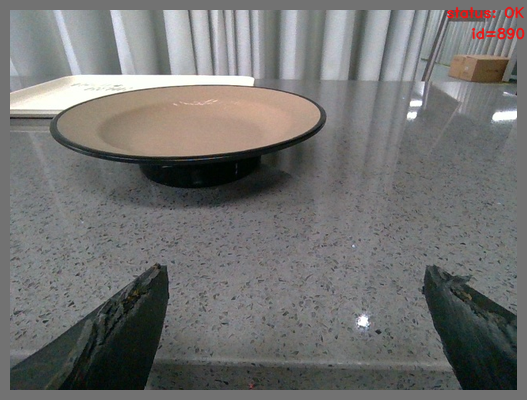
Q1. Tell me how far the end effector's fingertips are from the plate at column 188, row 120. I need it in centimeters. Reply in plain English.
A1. About 27.8 cm from the plate at column 188, row 120.

